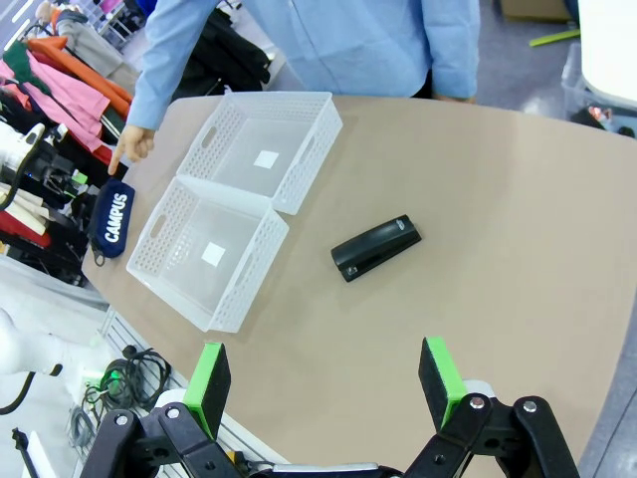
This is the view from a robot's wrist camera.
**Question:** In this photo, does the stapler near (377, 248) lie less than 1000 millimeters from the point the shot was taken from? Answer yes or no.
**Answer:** Yes.

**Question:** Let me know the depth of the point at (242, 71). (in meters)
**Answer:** It's 2.114 meters away.

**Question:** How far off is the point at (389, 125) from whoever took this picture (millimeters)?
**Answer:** Approximately 572 millimeters.

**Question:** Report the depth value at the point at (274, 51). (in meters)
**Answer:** The depth is 2.587 meters.

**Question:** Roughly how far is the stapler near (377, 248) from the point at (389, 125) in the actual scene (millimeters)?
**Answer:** Estimated: 236 millimeters.

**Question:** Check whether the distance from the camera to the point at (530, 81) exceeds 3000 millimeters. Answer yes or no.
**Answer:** No.

